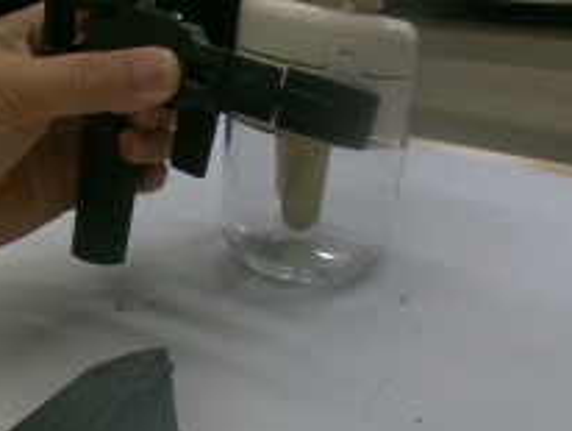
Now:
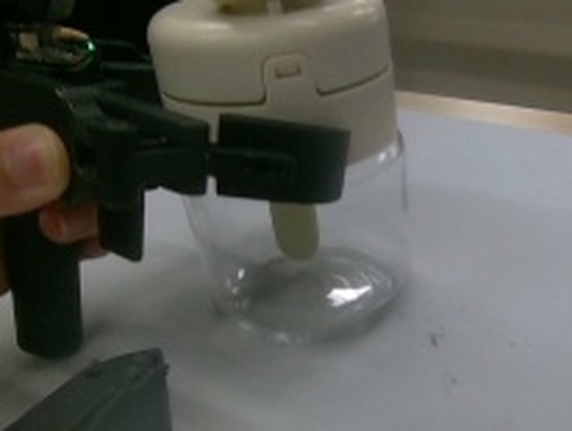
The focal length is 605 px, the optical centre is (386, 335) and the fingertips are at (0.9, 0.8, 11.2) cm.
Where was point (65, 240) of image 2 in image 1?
[136, 161]
